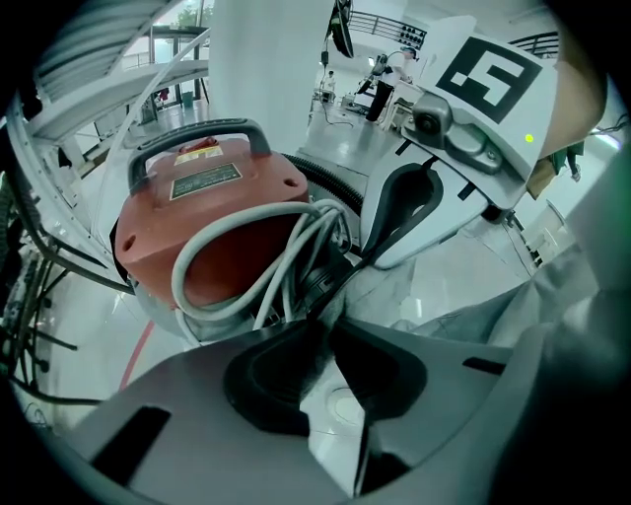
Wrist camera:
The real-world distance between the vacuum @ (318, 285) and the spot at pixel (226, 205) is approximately 3.6 inches.
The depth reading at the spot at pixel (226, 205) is 3.4 inches.
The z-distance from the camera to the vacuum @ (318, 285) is 4.8 inches.
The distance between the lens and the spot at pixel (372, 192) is 5.0 inches.
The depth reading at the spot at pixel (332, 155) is 21.3 inches.
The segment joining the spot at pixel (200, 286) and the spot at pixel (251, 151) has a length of 5.8 inches.
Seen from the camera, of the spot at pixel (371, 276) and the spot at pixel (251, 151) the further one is the spot at pixel (251, 151).
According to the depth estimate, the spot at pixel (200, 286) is 3.3 inches from the camera.
